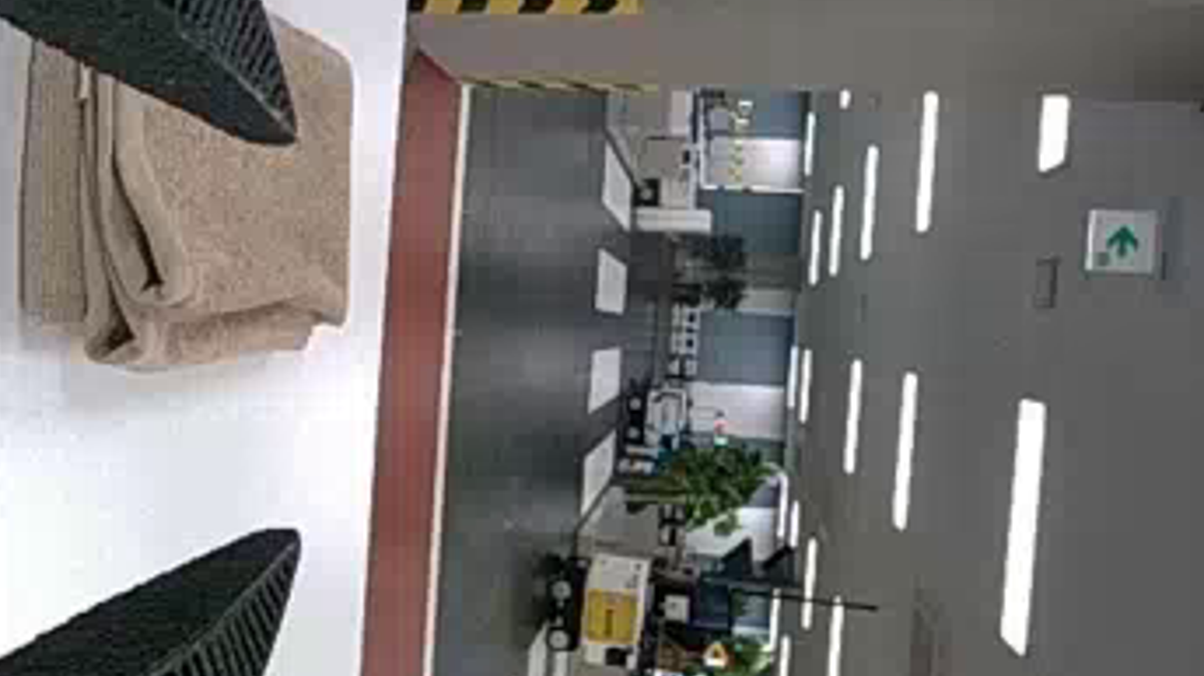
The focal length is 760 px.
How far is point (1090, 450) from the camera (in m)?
3.231
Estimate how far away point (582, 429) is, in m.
6.482
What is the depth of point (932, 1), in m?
2.020
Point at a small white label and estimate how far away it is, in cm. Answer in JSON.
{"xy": [1121, 229], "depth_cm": 275.2}
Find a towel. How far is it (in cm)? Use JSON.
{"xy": [183, 239], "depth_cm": 33.9}
